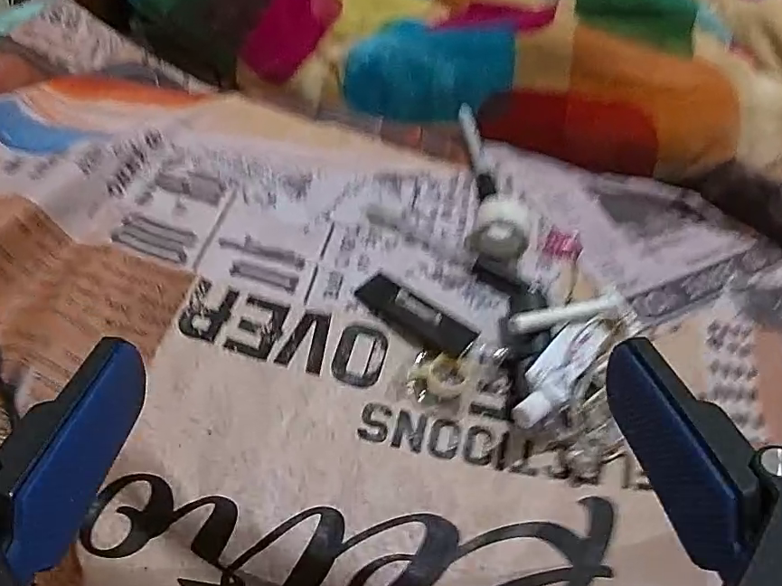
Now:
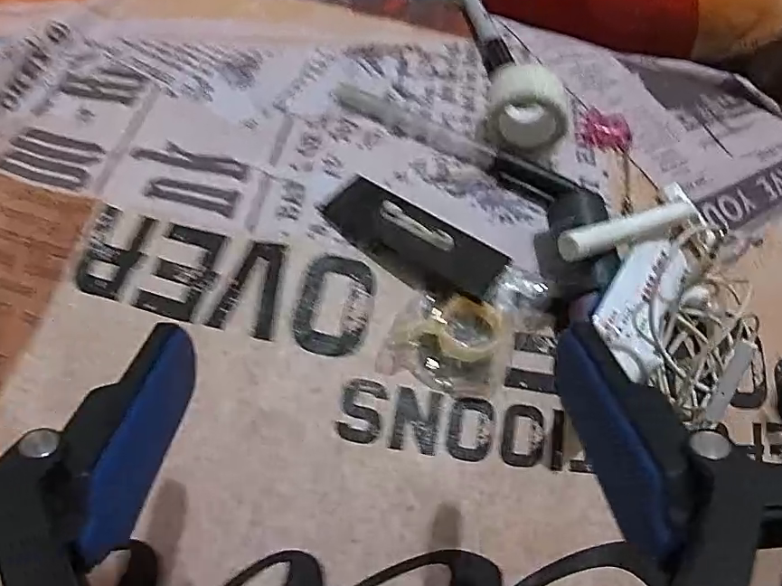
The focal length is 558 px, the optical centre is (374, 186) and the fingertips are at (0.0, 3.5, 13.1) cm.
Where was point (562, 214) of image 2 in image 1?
[519, 303]
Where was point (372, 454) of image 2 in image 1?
[380, 449]
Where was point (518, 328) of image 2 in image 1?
[481, 377]
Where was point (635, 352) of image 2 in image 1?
[551, 398]
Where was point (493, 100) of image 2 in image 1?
[478, 222]
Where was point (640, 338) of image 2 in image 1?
[557, 389]
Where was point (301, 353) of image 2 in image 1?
[337, 384]
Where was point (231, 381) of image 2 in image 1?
[291, 399]
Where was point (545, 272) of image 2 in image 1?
[503, 342]
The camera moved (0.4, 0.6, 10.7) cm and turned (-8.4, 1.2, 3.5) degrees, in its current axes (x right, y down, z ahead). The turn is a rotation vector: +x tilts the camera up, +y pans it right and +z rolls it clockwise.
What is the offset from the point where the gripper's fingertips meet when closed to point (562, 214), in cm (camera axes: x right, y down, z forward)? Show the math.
In image 1: (519, 303)
Lens distortion: small
With the camera's turn undone = (519, 303) rotated by (8.4, -1.2, -3.5) degrees = (508, 211)
Parallax in x = 508 − 562 = -54 px
Pixels from centre = 508 − 374 = 134 px
Depth = (focal length × move right − pixels from centre × move ahead) / parallax = (558 × 0.4 − 134 × 10.7) / (-54) = (223.2 − 1433.8) / (-54) = -1210.6 / (-54) = 22.4 cm
Right of the camera ≈ 7.9 cm
Down from the camera ≈ 1.2 cm
From the fingertips = (right, down, depth) − fingertips = (7.9, 1.2, 22.4) − (0.0, 3.5, 13.1) = (7.9, -2.3, 9.3) cm
Would the fingertips close on that exact spot? no
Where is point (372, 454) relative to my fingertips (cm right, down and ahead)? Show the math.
In image 1: (380, 449)
Lens distortion: too large to triangulate
Depth ≈ 16.2 cm
Right of the camera ≈ -0.1 cm
Down from the camera ≈ 8.5 cm
From the fingertips = (right, down, depth) − fingertips = (-0.1, 8.5, 16.2) − (0.0, 3.5, 13.1) = (-0.1, 5.0, 3.1) cm
Would the fingertips close on that exact spot? no
